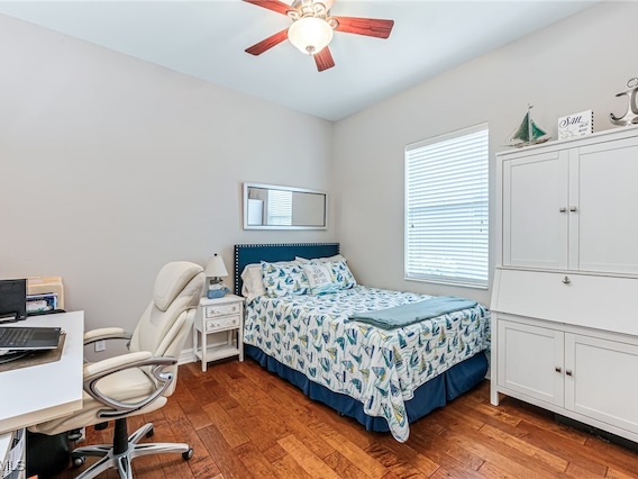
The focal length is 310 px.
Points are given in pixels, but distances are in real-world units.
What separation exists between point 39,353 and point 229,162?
2.51m

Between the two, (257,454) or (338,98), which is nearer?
(257,454)

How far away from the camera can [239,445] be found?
1.87m

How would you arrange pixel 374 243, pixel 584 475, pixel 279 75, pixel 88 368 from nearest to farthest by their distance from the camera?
1. pixel 88 368
2. pixel 584 475
3. pixel 279 75
4. pixel 374 243

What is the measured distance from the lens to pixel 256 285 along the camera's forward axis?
127 inches

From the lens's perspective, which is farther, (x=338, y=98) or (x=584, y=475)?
(x=338, y=98)

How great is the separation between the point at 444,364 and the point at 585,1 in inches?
108

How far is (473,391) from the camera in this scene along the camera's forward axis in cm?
260

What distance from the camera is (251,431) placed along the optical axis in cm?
201

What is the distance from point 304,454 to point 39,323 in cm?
170

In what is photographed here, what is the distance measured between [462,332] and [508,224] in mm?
884

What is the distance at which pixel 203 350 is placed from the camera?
2865mm

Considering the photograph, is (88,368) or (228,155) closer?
(88,368)

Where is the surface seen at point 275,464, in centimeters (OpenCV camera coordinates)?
(-24, 124, 171)

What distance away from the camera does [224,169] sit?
3.34 metres

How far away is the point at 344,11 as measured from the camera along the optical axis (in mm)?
2243

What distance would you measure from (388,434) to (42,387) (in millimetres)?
1853

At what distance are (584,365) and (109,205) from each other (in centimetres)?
368

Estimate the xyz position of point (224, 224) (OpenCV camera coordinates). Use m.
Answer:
(-1.04, -0.17, 3.35)

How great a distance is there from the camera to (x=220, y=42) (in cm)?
258

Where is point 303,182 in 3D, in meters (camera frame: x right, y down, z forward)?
(-0.21, -0.74, 4.07)

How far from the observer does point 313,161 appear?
4183mm

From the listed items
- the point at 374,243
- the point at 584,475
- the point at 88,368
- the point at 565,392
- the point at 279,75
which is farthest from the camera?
the point at 374,243
